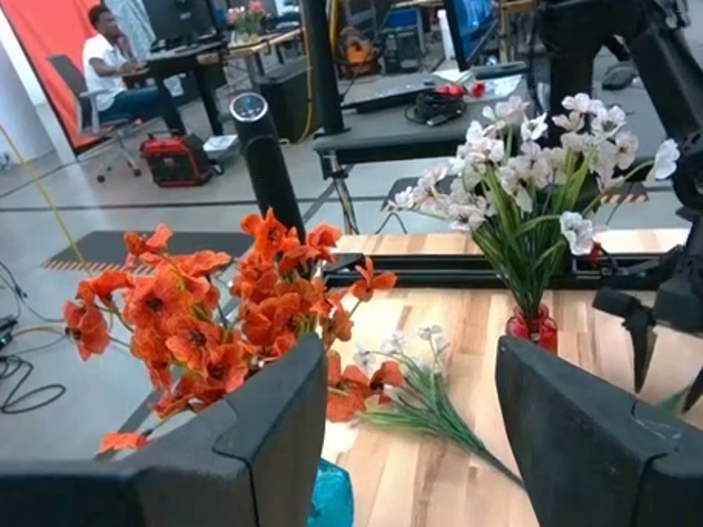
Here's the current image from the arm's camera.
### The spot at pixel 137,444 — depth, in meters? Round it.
~0.24 meters

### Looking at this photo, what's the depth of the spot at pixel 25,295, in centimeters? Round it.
~288 centimeters

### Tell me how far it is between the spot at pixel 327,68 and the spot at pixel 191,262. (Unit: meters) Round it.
~0.87 meters

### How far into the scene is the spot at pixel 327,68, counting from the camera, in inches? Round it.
~42 inches

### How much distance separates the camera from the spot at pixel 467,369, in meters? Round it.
~0.63 meters

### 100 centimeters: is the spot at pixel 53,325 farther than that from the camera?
yes

